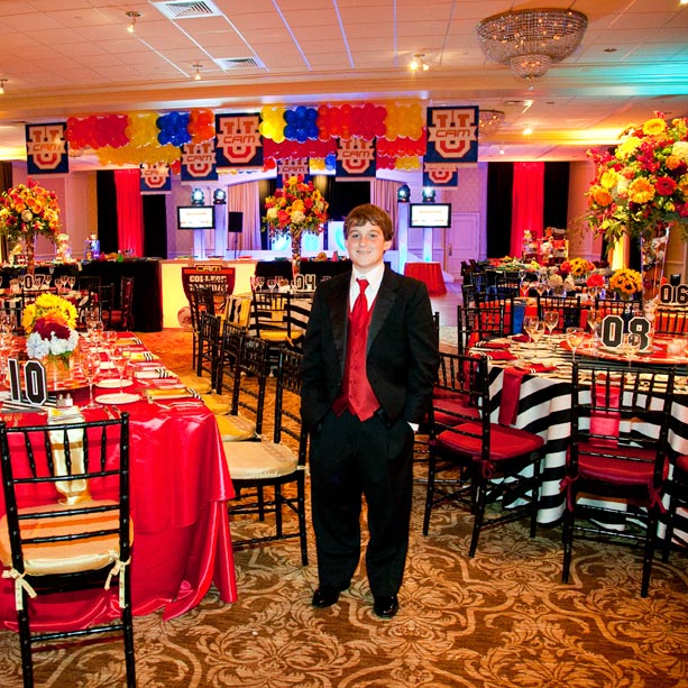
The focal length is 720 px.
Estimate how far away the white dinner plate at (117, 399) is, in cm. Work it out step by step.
Edges: (95, 400), (140, 396)
True size ≈ 21.1 cm
Size in the image = √((140 - 95)² + (400 - 396)²) = 45 px
Distance = focal length × true size / size in the image = 720 × 21.1 / 45 = 337.6 cm
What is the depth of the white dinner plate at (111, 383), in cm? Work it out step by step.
Edges: (94, 383), (132, 383)
True size ≈ 19.5 cm
Size in the image = 132 - 94 = 38 px
Distance = focal length × true size / size in the image = 720 × 19.5 / 38 = 369.5 cm
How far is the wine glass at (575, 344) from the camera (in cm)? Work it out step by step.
Edges: (577, 328), (574, 360)
True size ≈ 19.7 cm
Size in the image = √((577 - 574)² + (360 - 328)²) = 32 px
Distance = focal length × true size / size in the image = 720 × 19.7 / 32 = 443.2 cm
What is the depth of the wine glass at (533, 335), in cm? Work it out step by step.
Edges: (537, 318), (534, 354)
True size ≈ 24.0 cm
Size in the image = √((537 - 534)² + (354 - 318)²) = 36 px
Distance = focal length × true size / size in the image = 720 × 24.0 / 36 = 480.0 cm
